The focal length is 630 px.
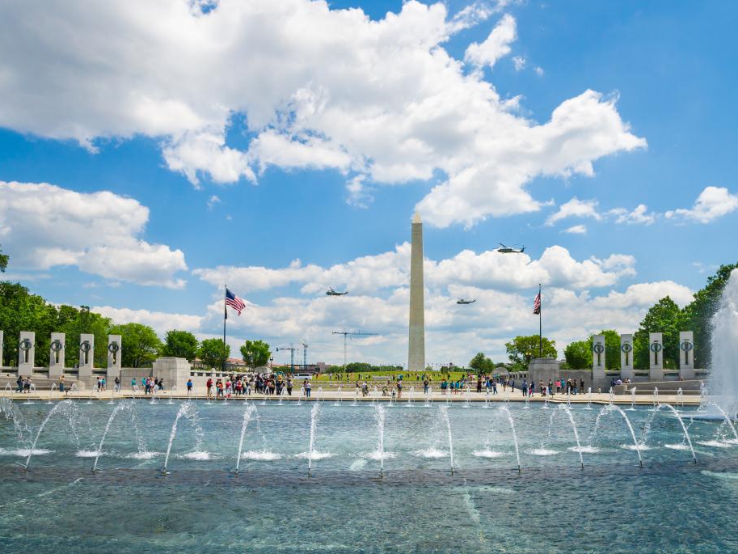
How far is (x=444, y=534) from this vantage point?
9.98 metres

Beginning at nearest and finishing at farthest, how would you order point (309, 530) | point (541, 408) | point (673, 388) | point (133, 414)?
1. point (309, 530)
2. point (133, 414)
3. point (541, 408)
4. point (673, 388)

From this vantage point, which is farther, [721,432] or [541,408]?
[541,408]

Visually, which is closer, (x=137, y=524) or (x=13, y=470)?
(x=137, y=524)

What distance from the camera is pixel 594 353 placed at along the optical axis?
54.8 meters

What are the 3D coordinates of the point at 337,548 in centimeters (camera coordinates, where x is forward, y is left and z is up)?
(927, 45, -399)

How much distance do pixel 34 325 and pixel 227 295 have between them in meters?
24.9

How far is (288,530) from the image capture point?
10.3m

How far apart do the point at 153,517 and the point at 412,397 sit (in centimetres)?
3730

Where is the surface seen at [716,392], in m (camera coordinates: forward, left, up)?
(35.83, -20.46, -6.81)

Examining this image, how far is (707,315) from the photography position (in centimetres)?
5814

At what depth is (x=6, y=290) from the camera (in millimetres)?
73499

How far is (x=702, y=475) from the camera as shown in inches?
576

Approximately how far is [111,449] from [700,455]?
682 inches

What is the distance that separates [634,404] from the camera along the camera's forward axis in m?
36.4

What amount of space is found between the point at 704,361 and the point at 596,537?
184ft

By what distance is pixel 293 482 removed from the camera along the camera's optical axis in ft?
46.4

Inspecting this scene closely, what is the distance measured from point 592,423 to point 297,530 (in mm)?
20354

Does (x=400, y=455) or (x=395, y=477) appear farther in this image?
(x=400, y=455)

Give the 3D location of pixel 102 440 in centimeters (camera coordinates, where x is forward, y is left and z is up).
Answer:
(2095, 858, -529)

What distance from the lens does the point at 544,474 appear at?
14.9m

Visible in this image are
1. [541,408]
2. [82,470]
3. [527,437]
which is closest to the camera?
[82,470]

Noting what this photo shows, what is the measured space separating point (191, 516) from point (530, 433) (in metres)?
15.4
